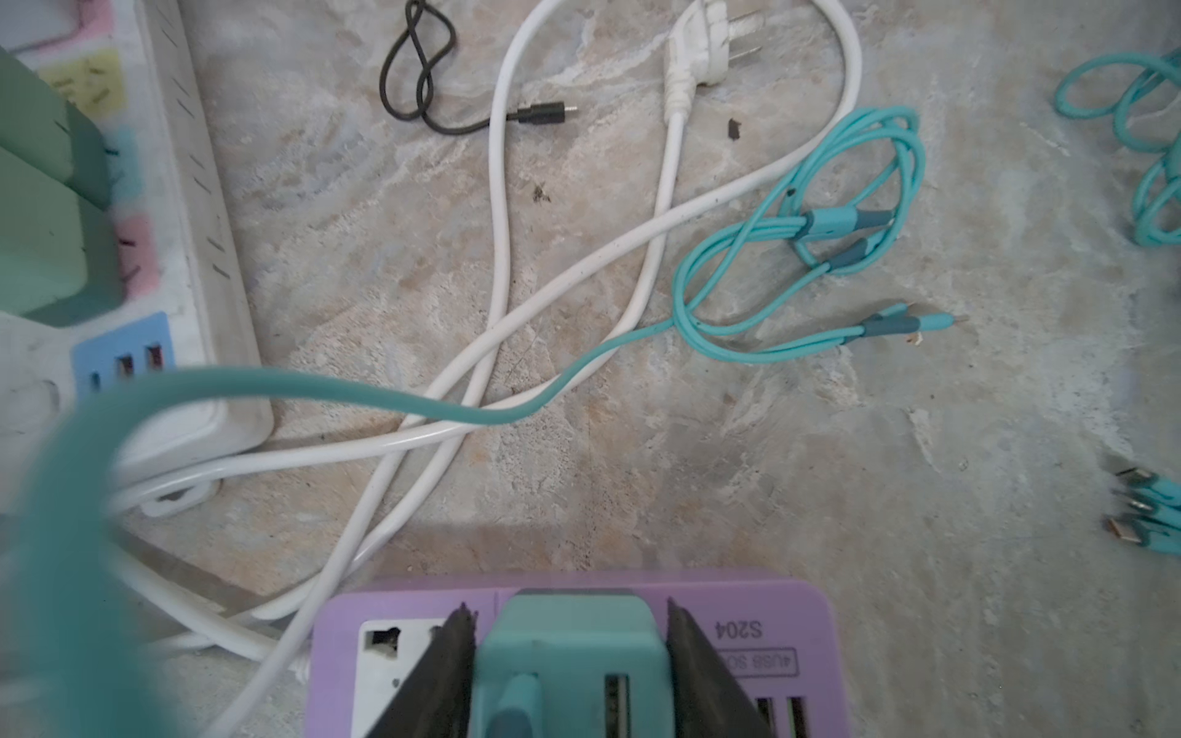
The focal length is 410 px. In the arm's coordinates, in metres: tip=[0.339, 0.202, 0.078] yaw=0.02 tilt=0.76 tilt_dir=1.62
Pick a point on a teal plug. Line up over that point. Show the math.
Teal plug: pixel (569, 644)
Where the gripper would land: (563, 635)
Offset right in the picture: about 0.002 m
Offset up in the picture: about 0.001 m
Picture right, in the arm's axes = (cos(yaw), sin(yaw)) = (cos(0.02), sin(0.02)) = (1.000, 0.020)
Picture up, in the arm's axes = (-sin(yaw), cos(yaw)) = (-0.020, 1.000)
Move = offset right * picture right + offset up * picture up = 0.002 * (1.000, 0.020) + 0.001 * (-0.020, 1.000) = (0.002, 0.001) m
New position = tip + move = (0.339, 0.202) + (0.002, 0.001) = (0.341, 0.203) m
Distance to move = sqrt(0.002^2 + 0.001^2) = 0.002 m
Lined up before moving (within 0.02 m)? 0.002 < 0.02, so yes
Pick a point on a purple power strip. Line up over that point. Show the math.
Purple power strip: pixel (766, 614)
Where the gripper would land: (563, 635)
Offset right in the picture: about 0.062 m
Offset up in the picture: about -0.002 m
Picture right, in the arm's axes = (cos(yaw), sin(yaw)) = (cos(0.02), sin(0.02)) = (1.000, 0.020)
Picture up, in the arm's axes = (-sin(yaw), cos(yaw)) = (-0.020, 1.000)
Move = offset right * picture right + offset up * picture up = 0.062 * (1.000, 0.020) + (-0.002) * (-0.020, 1.000) = (0.062, -0.001) m
New position = tip + move = (0.339, 0.202) + (0.062, -0.001) = (0.401, 0.201) m
Distance to move = sqrt(0.062^2 + (-0.001)^2) = 0.062 m
Lined up before moving (within 0.02 m)? 0.062 >= 0.02, so no
